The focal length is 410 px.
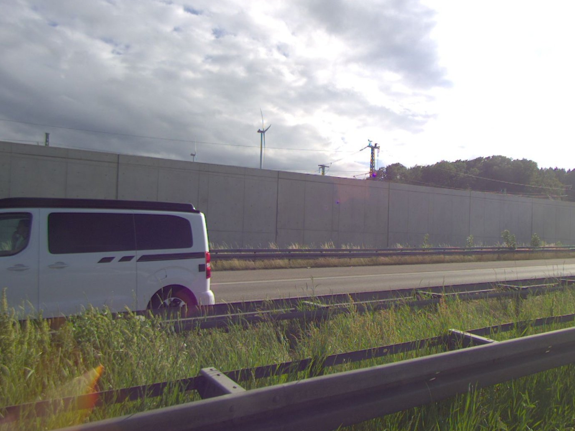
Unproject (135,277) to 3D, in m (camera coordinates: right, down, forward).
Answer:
(-2.19, 0.87, 5.99)

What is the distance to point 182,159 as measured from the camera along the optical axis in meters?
24.7

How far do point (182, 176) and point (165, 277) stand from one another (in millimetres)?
19299

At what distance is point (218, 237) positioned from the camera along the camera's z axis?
664 cm

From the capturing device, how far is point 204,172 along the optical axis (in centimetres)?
2544

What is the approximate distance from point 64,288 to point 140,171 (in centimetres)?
1908

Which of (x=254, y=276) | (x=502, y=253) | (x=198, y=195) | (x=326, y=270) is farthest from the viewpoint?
(x=502, y=253)

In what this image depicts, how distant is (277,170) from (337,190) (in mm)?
5134

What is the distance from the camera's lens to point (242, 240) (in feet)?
22.1

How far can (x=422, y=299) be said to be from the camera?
5456mm

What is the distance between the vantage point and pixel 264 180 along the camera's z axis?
27380mm

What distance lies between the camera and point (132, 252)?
6.07m

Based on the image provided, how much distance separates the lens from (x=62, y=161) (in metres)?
21.7

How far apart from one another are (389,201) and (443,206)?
21.4ft

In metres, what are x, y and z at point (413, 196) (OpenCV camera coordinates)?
(10.54, -1.52, 34.24)

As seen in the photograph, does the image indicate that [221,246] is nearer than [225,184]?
Yes

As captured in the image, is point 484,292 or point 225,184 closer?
point 484,292

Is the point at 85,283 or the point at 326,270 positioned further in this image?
the point at 326,270

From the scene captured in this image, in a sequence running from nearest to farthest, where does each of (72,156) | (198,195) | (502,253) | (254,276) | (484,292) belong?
(484,292), (254,276), (72,156), (198,195), (502,253)

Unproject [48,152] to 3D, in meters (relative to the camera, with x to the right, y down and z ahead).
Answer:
(-12.17, -3.07, 21.39)

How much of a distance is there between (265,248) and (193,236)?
1267 mm

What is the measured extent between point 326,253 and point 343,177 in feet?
31.7

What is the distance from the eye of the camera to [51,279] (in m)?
5.52
